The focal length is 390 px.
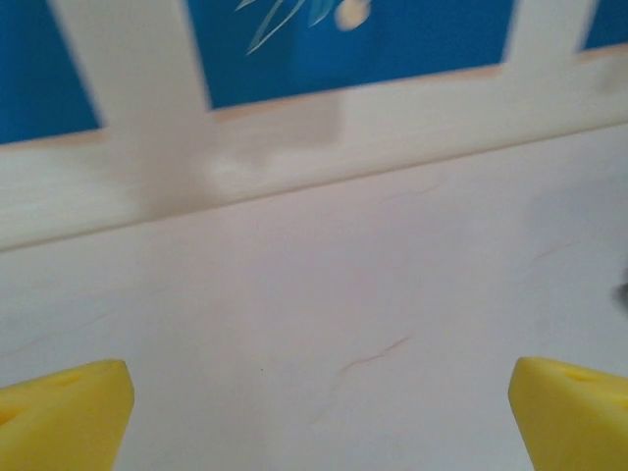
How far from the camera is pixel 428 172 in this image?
1.868ft

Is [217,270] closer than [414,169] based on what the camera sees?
Yes

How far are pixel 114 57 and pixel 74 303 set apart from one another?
0.270m

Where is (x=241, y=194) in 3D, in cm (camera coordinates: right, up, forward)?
(-10.4, 5.7, 55.3)

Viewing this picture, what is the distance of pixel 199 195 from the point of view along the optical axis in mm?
536

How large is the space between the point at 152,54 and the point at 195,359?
329 millimetres

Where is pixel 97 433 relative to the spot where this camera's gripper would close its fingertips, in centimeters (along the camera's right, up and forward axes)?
(-4.8, -0.8, -1.2)

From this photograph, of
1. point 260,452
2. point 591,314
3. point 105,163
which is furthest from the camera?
point 105,163

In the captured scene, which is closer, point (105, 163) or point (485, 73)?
point (105, 163)

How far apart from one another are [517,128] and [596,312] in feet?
1.216

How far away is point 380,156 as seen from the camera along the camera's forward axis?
57.8 centimetres

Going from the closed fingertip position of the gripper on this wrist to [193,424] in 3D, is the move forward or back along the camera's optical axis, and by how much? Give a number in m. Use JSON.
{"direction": "forward", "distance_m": 0.203}

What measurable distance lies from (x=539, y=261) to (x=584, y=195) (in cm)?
16.1

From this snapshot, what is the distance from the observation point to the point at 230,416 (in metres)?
0.299

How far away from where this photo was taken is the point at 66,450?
0.072 meters

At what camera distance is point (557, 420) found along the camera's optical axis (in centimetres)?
7.7

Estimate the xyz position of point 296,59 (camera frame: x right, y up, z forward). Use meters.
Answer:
(-0.022, 0.214, 0.468)

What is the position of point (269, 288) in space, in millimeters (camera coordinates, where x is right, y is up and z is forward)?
(-48, -57, 406)

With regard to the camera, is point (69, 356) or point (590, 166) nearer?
point (69, 356)

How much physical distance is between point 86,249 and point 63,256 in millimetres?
28

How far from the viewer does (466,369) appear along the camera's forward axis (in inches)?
12.37

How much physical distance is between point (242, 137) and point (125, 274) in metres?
0.222

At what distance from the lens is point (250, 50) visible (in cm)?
44.8

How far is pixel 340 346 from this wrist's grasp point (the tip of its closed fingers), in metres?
0.258

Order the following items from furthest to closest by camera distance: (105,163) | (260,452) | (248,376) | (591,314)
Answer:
(105,163), (591,314), (248,376), (260,452)

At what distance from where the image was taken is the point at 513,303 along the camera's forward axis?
1.195 feet

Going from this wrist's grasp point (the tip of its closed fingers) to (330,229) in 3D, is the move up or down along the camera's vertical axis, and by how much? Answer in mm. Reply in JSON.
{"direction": "up", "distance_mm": 42}
